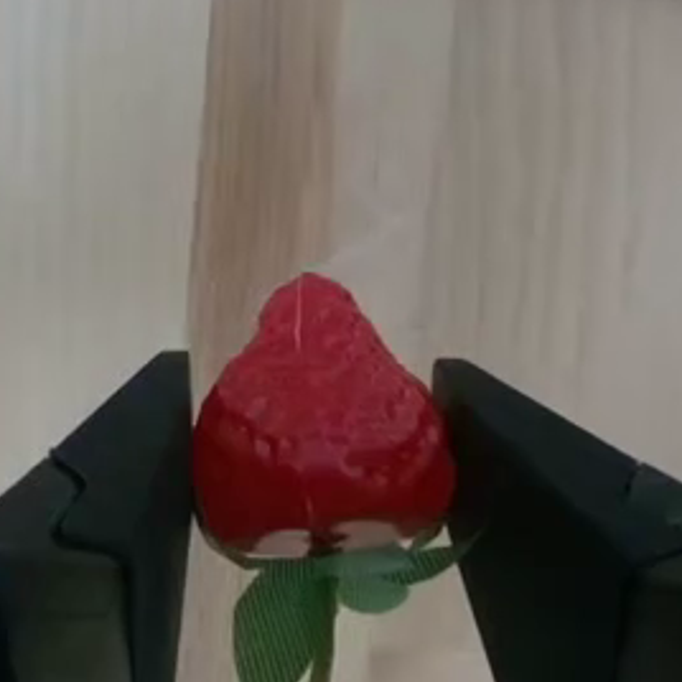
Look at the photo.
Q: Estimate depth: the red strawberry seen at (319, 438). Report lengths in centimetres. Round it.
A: Depth: 9 centimetres.
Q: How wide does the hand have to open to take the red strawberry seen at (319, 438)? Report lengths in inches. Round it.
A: Probably around 1 inch.
